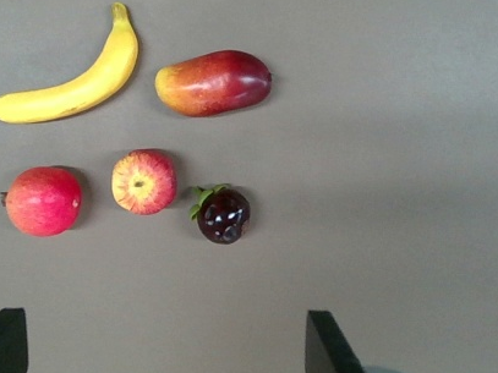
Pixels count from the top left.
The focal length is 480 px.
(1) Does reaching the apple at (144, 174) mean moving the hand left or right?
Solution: Left
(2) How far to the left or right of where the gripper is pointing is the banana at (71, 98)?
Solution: 125 mm to the left
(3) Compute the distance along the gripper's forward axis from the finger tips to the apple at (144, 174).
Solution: Around 329 mm
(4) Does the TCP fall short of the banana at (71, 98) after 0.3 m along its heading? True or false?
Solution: True
